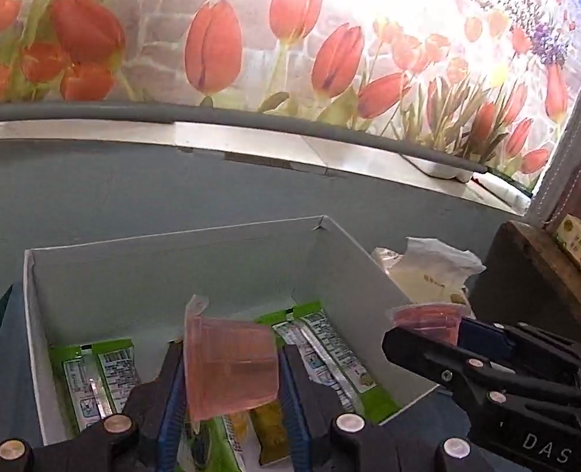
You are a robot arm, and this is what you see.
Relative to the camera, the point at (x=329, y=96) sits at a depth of 413 mm.
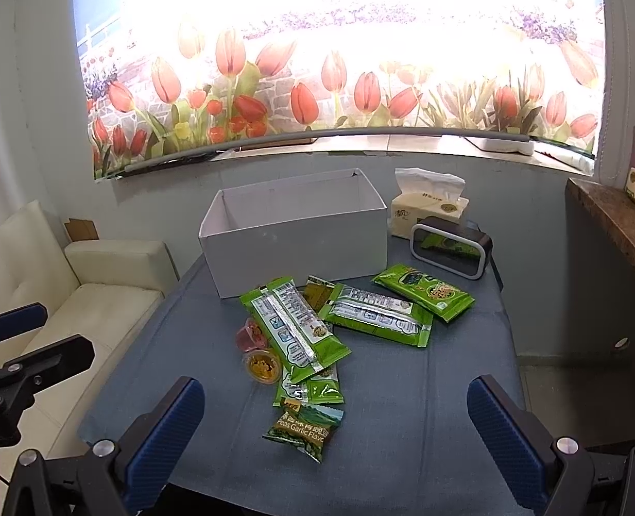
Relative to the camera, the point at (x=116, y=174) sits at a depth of 827 mm.
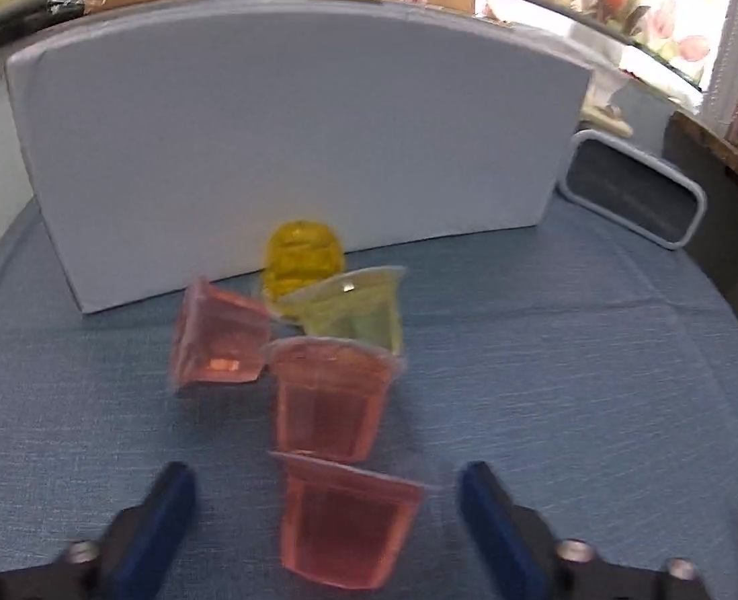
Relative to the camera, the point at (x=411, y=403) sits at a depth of 151 mm.
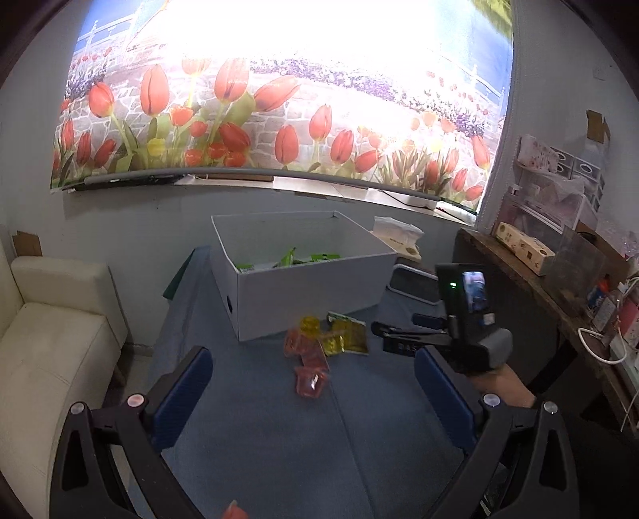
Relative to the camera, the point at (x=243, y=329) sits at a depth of 335 mm.
